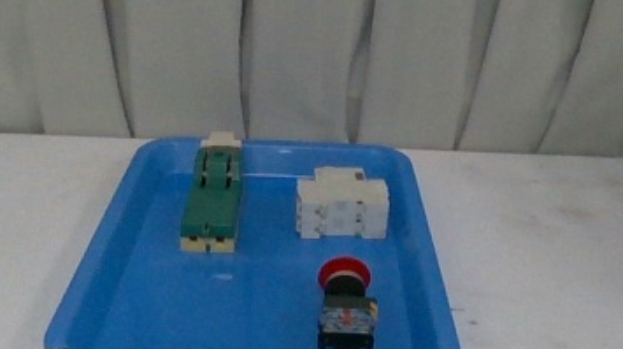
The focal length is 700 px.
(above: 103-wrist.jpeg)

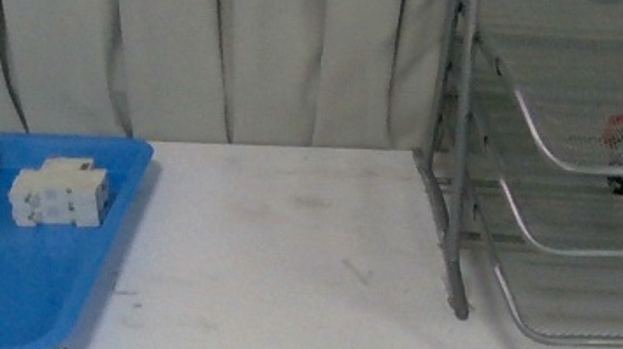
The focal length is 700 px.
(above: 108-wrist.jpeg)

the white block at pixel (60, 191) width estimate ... 0.083 m
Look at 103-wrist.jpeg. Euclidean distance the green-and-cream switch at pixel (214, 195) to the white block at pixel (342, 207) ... 0.110 m
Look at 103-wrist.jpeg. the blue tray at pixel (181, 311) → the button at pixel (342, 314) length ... 0.124 m
